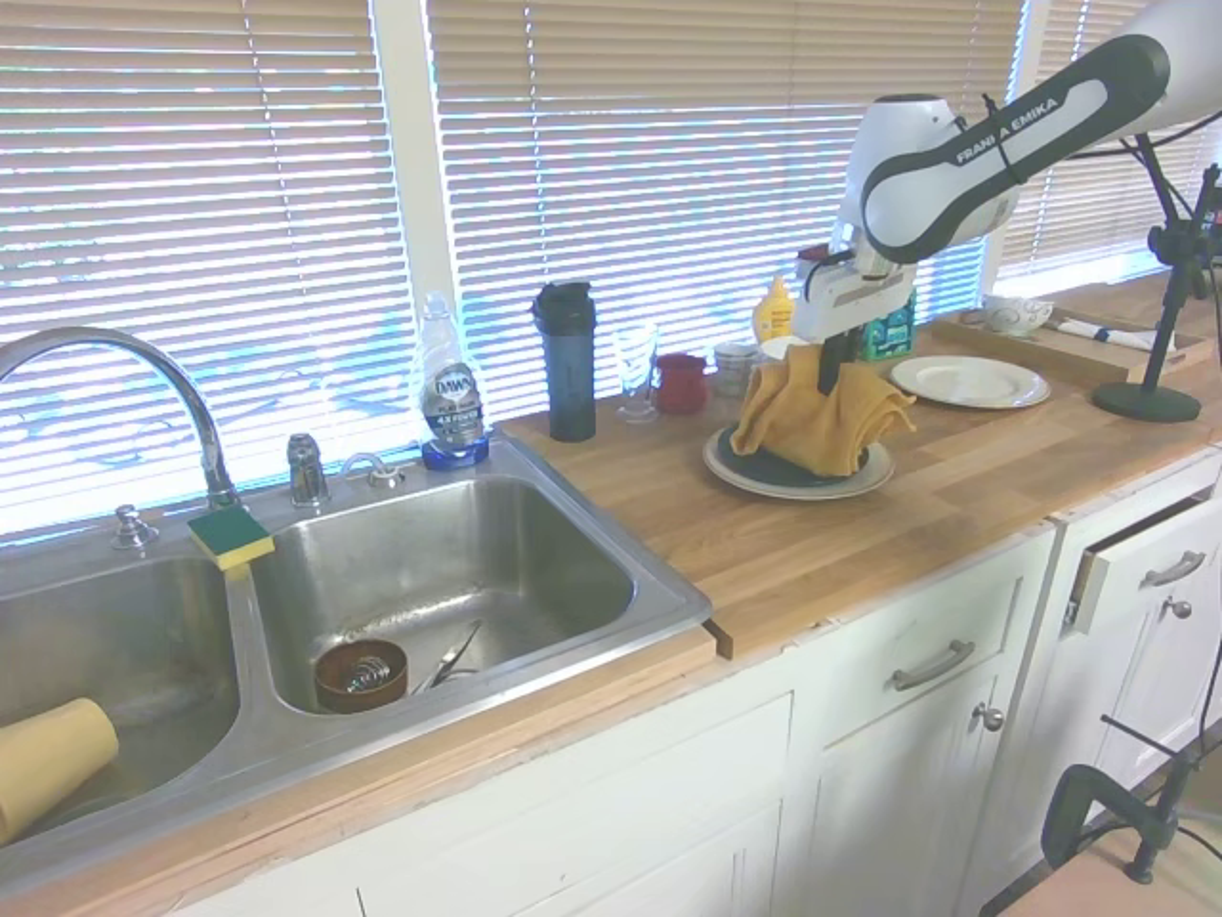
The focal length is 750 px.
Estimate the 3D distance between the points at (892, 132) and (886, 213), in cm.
12.5
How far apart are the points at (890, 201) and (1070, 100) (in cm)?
15.3
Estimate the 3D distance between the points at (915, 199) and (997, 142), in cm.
7.7
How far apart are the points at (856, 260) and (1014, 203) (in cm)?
16.2
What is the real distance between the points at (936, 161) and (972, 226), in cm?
8.7
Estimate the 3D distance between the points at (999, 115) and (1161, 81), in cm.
10.9
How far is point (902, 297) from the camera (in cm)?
94.4
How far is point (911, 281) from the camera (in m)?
0.937
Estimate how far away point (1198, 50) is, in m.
0.546
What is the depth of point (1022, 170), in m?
0.626
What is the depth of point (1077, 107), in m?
0.587
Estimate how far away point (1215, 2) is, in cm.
53.5
